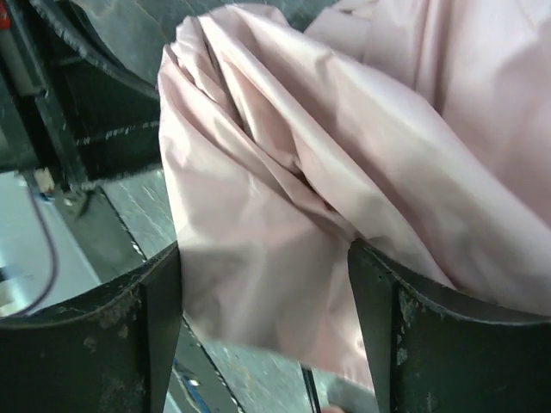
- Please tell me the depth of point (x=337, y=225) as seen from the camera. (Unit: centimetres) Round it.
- Point (x=337, y=225) sits about 14 cm away.
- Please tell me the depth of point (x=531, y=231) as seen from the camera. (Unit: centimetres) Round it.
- Point (x=531, y=231) sits about 11 cm away.
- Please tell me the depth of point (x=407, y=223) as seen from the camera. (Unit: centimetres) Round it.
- Point (x=407, y=223) sits about 13 cm away.
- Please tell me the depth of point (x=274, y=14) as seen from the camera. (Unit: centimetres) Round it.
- Point (x=274, y=14) sits about 15 cm away.
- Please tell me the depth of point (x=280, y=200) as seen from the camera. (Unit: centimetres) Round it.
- Point (x=280, y=200) sits about 14 cm away.
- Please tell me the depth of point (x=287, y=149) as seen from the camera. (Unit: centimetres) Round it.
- Point (x=287, y=149) sits about 14 cm away.
